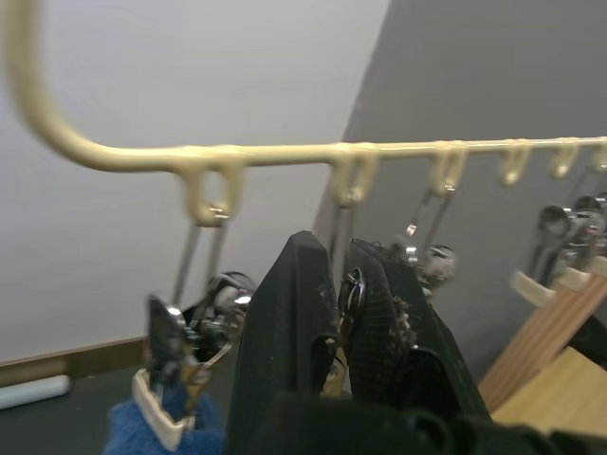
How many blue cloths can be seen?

There is one blue cloth.

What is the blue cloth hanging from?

The blue cloth is held by a clip hanging under the cream-coloured rail.

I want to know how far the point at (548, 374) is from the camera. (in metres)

0.379 m

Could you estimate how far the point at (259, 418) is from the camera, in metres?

0.061 m

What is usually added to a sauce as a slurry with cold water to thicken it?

Cornstarch

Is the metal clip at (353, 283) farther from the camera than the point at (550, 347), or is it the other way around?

the point at (550, 347)

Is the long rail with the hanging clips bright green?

No, it's cream-coloured.

